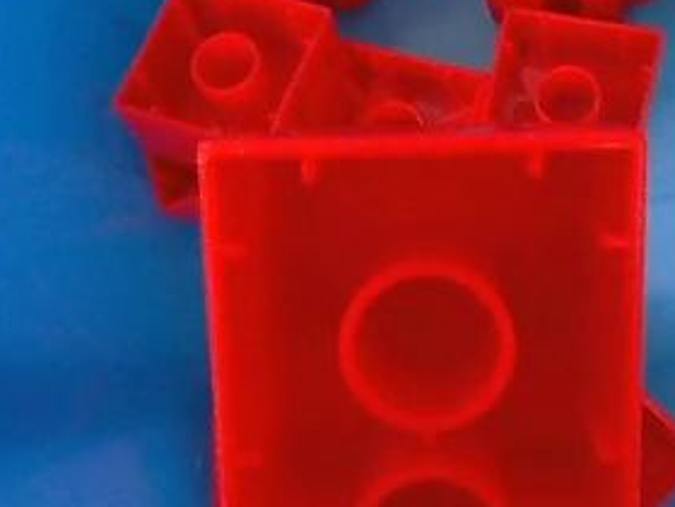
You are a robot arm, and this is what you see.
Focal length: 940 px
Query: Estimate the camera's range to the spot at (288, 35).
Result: 18.0 centimeters
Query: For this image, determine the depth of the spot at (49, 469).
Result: 14.8 centimeters
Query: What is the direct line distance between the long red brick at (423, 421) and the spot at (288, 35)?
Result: 12.7 centimeters
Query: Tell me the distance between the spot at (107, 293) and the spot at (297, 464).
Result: 11.4 centimeters
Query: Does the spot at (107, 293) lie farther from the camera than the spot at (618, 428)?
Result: Yes
